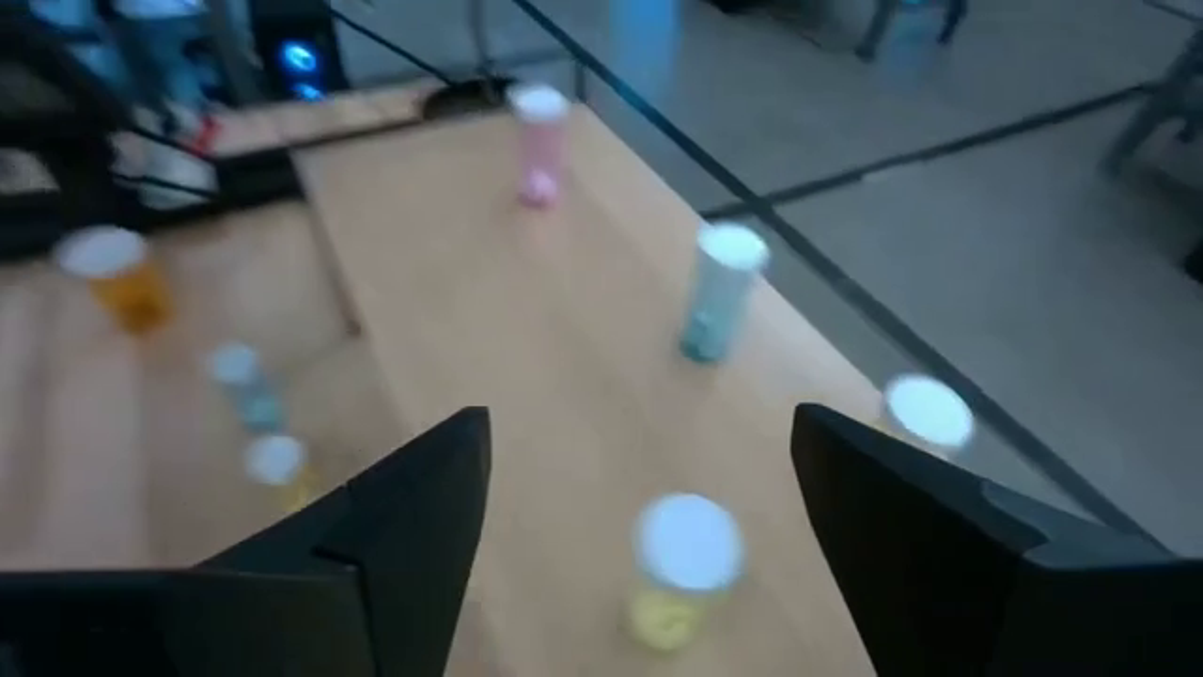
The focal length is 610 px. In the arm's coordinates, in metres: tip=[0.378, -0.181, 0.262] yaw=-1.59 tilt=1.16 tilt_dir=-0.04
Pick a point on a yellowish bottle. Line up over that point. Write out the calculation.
Yellowish bottle: at (687, 529)
Spot straight below the gripper: (611, 664)
Error right in the picture ≈ 0.016 m
Error up in the picture ≈ 0.014 m
Picture right, in the arm's axes = (cos(yaw), sin(yaw)) = (cos(-1.59), sin(-1.59)) = (-0.019, -1.000)
Picture up, in the arm's axes = (-sin(yaw), cos(yaw)) = (1.000, -0.019)
Move = error right × picture right + error up × picture up = 0.016 × (-0.019, -1.000) + 0.014 × (1.000, -0.019) = (0.014, -0.016) m
Target = tip + move = (0.378, -0.181) + (0.014, -0.016) = (0.392, -0.197) m
Length of the move = √(0.014² + (-0.016)²) = 0.021 m
Lined up to begin with (within 0.02 m)? 0.021 ≥ 0.02, so no
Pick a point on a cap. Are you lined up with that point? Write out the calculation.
Cap: at (273, 452)
Spot straight below the gripper: (611, 664)
Error right in the picture ≈ -0.178 m
Error up in the picture ≈ 0.127 m
Picture right, in the arm's axes = (cos(yaw), sin(yaw)) = (cos(-1.59), sin(-1.59)) = (-0.019, -1.000)
Picture up, in the arm's axes = (-sin(yaw), cos(yaw)) = (1.000, -0.019)
Move = error right × picture right + error up × picture up = -0.178 × (-0.019, -1.000) + 0.127 × (1.000, -0.019) = (0.130, 0.176) m
Target = tip + move = (0.378, -0.181) + (0.130, 0.176) = (0.508, -0.005) m
Length of the move = √(0.130² + 0.176²) = 0.219 m
Lined up (within 0.02 m)? 0.219 ≥ 0.02, so no
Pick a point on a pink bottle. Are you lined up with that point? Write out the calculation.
Pink bottle: at (540, 106)
Spot straight below the gripper: (611, 664)
Error right in the picture ≈ -0.039 m
Error up in the picture ≈ 0.239 m
Picture right, in the arm's axes = (cos(yaw), sin(yaw)) = (cos(-1.59), sin(-1.59)) = (-0.019, -1.000)
Picture up, in the arm's axes = (-sin(yaw), cos(yaw)) = (1.000, -0.019)
Move = error right × picture right + error up × picture up = -0.039 × (-0.019, -1.000) + 0.239 × (1.000, -0.019) = (0.240, 0.034) m
Target = tip + move = (0.378, -0.181) + (0.240, 0.034) = (0.618, -0.147) m
Length of the move = √(0.240² + 0.034²) = 0.242 m
Lined up (within 0.02 m)? 0.242 ≥ 0.02, so no
